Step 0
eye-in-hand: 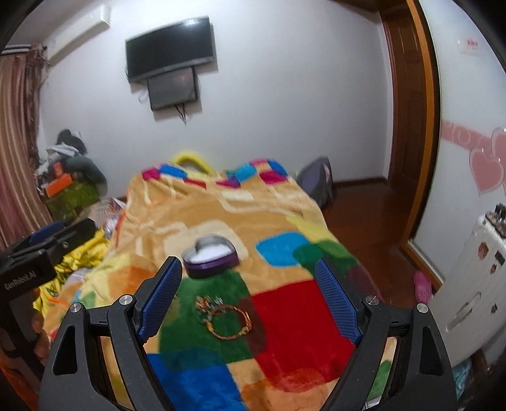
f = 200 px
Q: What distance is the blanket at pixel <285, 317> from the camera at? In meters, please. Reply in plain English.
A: The blanket at pixel <285, 317> sits about 0.24 metres away.
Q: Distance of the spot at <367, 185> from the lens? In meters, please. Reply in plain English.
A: The depth is 1.87 metres.
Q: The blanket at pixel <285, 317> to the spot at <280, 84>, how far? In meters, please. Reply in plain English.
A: Approximately 1.64 metres.
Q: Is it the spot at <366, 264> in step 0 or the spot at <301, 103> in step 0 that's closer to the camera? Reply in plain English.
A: The spot at <366, 264> in step 0 is closer.
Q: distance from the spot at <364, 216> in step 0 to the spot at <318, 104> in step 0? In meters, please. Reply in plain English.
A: I'd say 1.04 metres.
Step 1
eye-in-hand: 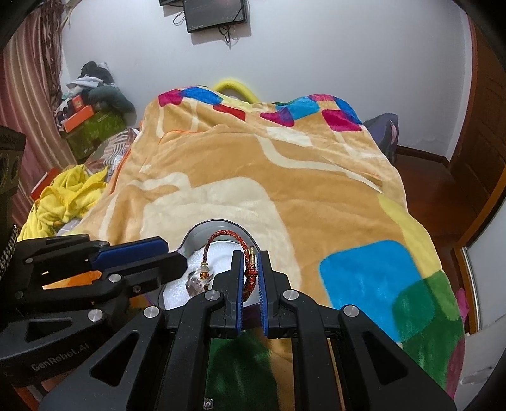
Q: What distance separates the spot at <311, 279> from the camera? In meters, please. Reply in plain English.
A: Depth: 0.15 metres.
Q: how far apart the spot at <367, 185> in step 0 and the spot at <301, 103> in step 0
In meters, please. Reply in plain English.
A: I'd say 1.17 metres.
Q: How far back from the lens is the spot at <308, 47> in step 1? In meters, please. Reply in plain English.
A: 0.90 metres or so.
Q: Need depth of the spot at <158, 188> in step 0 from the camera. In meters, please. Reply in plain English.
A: Roughly 0.76 metres.
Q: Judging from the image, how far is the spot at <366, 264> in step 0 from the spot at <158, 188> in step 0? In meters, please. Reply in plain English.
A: Around 1.21 metres.
